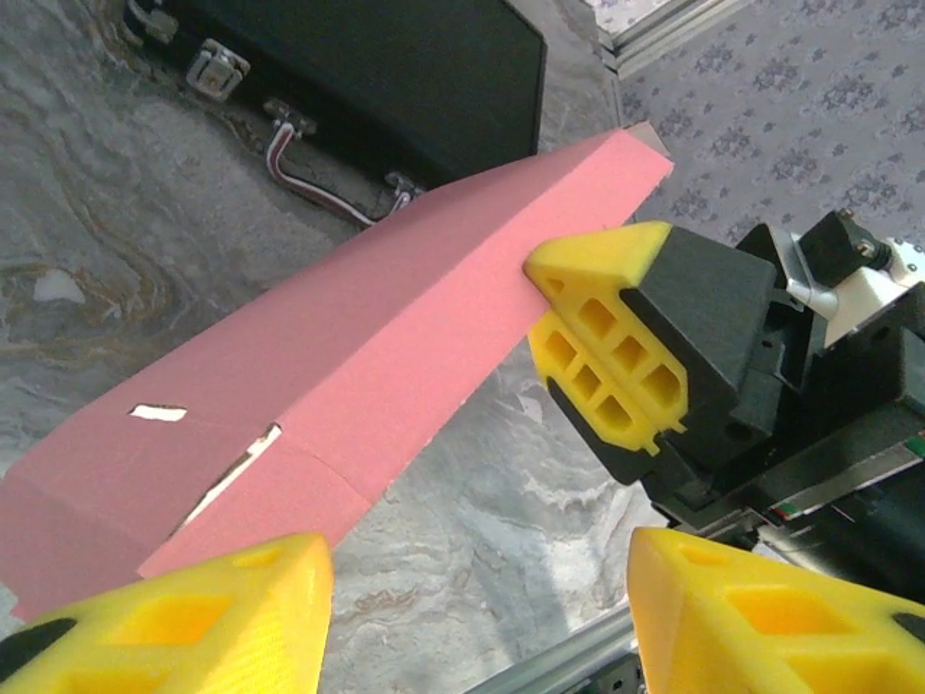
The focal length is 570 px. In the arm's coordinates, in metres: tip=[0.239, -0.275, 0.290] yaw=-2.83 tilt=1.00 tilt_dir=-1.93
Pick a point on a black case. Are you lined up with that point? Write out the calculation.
Black case: at (246, 39)
Where the gripper would land if lowered straight down: (105, 524)
Error right in the picture ≈ 0.016 m
Error up in the picture ≈ 0.265 m
Picture right, in the arm's axes = (cos(yaw), sin(yaw)) = (cos(-2.83), sin(-2.83)) = (-0.952, -0.307)
Picture up, in the arm's axes = (-sin(yaw), cos(yaw)) = (0.307, -0.952)
Move = error right · picture right + error up · picture up = 0.016 · (-0.952, -0.307) + 0.265 · (0.307, -0.952) = (0.066, -0.257) m
Target = tip + move = (0.239, -0.275) + (0.066, -0.257) = (0.305, -0.532) m
Distance to move = √(0.066² + (-0.257)²) = 0.265 m
Lined up (within 0.02 m)? 0.265 ≥ 0.02, so no
